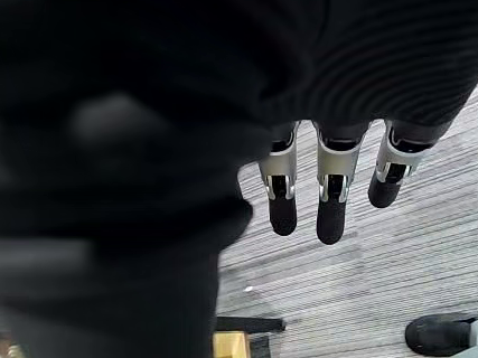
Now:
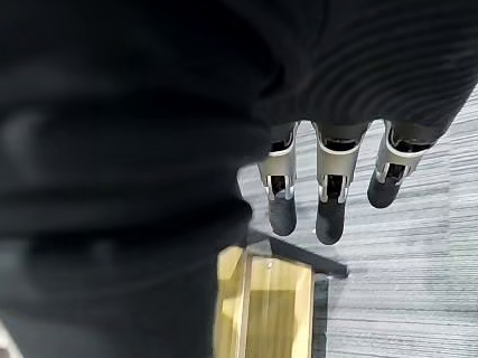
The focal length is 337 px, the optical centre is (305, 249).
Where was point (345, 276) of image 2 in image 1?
[282, 330]
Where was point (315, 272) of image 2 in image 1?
[249, 334]
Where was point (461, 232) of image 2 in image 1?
[375, 270]
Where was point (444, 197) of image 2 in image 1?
[354, 241]
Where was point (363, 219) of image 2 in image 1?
[290, 271]
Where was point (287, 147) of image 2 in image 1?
on the gripper
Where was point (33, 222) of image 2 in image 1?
on the gripper
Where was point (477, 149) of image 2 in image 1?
hidden
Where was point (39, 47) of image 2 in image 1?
on the gripper
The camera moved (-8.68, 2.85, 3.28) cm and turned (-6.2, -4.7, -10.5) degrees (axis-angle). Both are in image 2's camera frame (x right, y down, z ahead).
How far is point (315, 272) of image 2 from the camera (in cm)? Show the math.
In image 1: (249, 334)
Lens distortion: small
Without the rotation = (249, 334) rotated by (6.2, 4.7, 10.5) degrees = (267, 287)
Parallax in x = 267 - 315 = -48 px
Pixels from centre = 267 - 305 = -38 px
Depth = (focal length * move right - pixels from centre * move ahead) / parallax = (337 * (-8.68) - (-38) * 3.28) / (-48) = (-2925.16 - (-124.64)) / (-48) = -2800.52 / (-48) = 58.3 cm
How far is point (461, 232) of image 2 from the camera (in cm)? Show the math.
In image 1: (375, 270)
Lens distortion: small
Without the rotation = (375, 270) rotated by (6.2, 4.7, 10.5) degrees = (402, 249)
Parallax in x = 402 - 461 = -59 px
Pixels from centre = 402 - 305 = 97 px
Depth = (focal length * move right - pixels from centre * move ahead) / parallax = (337 * (-8.68) - 97 * 3.28) / (-59) = (-2925.16 - 318.16) / (-59) = -3243.32 / (-59) = 55.0 cm
